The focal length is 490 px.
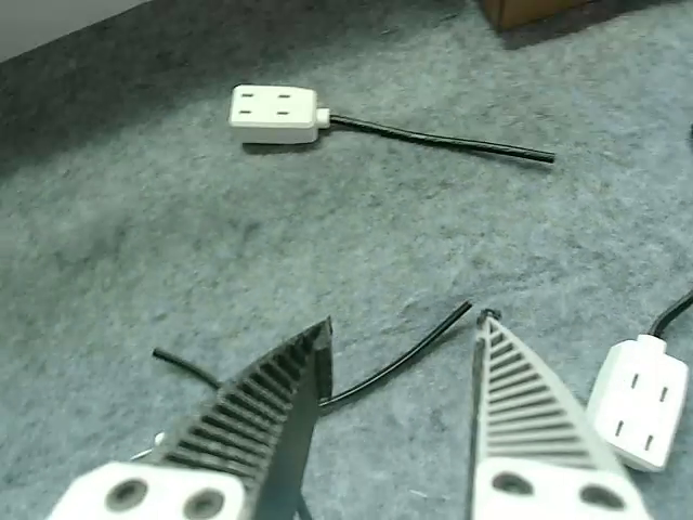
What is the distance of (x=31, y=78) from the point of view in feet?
1.135

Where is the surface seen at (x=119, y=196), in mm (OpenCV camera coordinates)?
(-138, -38, 300)

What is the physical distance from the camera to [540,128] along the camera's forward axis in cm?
27.6

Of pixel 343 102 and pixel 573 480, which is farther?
pixel 343 102

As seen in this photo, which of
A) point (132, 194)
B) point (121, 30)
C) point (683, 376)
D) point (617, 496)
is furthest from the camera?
point (121, 30)

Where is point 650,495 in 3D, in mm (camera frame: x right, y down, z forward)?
(130, 101, 208)

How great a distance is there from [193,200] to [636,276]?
0.242m

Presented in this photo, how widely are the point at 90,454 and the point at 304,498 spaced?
11.2 cm

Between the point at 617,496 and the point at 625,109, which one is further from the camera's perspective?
the point at 625,109

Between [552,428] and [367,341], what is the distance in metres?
0.163

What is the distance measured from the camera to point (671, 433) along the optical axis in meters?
0.198

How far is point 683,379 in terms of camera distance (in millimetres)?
206

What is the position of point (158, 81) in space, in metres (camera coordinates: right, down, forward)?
(-0.125, -0.119, 0.328)

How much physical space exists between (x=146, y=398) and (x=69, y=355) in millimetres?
53

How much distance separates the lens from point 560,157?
0.268m

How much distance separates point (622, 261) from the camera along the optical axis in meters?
0.243

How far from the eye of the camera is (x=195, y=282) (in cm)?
27.2

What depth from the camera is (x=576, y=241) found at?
250mm

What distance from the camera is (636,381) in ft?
0.682

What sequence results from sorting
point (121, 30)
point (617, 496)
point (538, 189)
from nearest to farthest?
point (617, 496), point (538, 189), point (121, 30)

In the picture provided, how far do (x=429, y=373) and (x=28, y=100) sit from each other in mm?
325

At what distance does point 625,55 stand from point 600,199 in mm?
97

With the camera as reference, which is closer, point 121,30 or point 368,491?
point 368,491
